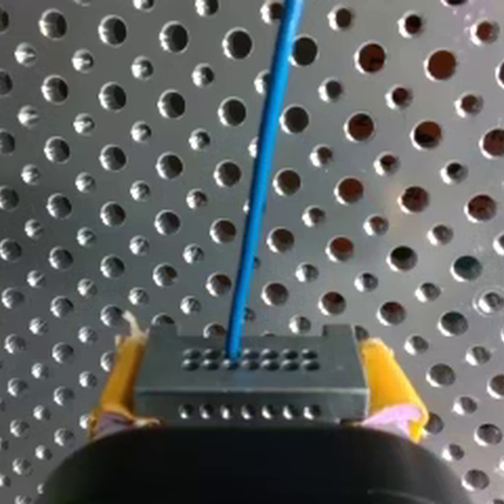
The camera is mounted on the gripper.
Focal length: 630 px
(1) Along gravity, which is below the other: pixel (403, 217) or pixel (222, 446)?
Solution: pixel (403, 217)
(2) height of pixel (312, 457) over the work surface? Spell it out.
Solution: thirteen centimetres
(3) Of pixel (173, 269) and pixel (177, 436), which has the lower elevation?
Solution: pixel (173, 269)
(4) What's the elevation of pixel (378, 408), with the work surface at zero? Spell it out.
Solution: ten centimetres
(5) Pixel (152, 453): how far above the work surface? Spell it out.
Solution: fourteen centimetres
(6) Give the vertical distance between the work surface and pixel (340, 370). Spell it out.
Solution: ten centimetres
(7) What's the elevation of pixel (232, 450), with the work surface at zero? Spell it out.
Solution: thirteen centimetres
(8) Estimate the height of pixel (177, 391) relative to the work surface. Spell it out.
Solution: eleven centimetres
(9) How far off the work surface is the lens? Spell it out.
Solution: twenty centimetres
